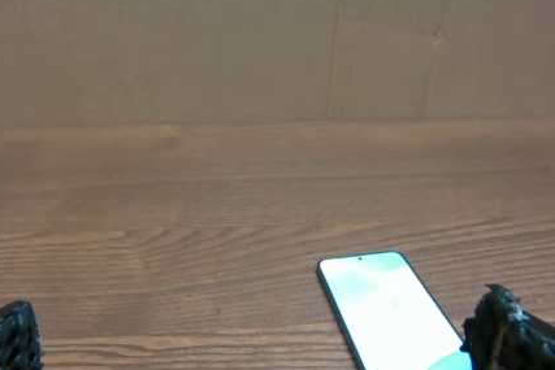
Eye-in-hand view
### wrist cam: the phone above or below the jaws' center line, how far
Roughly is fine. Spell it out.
down by fifteen centimetres

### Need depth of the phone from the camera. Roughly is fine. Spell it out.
twenty-eight centimetres

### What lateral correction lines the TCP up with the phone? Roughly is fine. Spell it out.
right by ten centimetres

